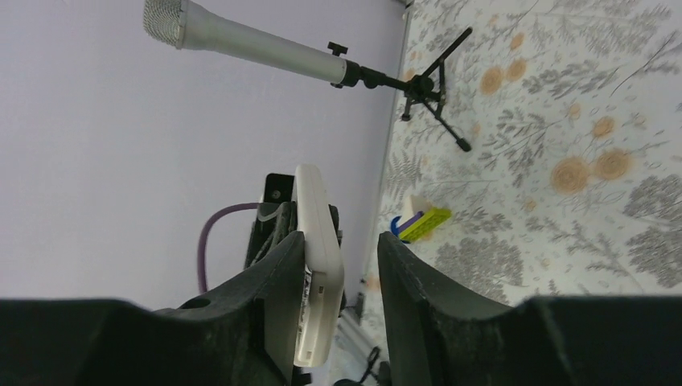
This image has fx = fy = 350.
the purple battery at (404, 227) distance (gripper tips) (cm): 42
